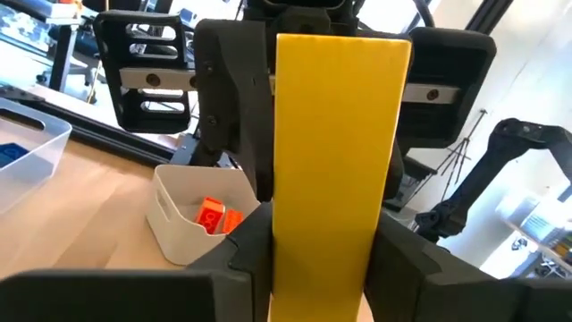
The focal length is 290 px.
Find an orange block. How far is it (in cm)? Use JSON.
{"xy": [209, 216], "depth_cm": 45.4}
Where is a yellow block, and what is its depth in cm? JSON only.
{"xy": [340, 72], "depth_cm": 6.6}
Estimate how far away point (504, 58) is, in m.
2.908
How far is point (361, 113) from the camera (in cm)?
6.9
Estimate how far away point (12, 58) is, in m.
2.515
